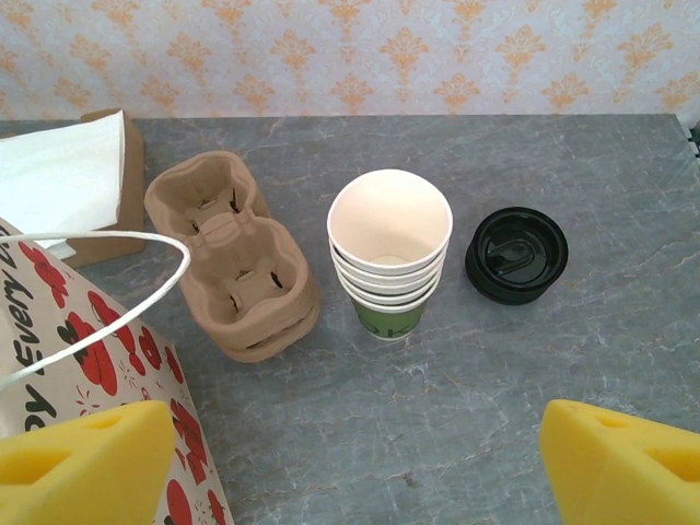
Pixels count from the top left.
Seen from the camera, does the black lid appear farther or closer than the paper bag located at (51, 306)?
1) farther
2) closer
1)
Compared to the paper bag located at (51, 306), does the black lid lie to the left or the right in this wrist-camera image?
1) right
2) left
1)
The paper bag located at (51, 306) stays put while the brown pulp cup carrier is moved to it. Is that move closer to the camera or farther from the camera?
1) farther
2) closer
2)
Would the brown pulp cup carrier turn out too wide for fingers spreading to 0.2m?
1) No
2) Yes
1)
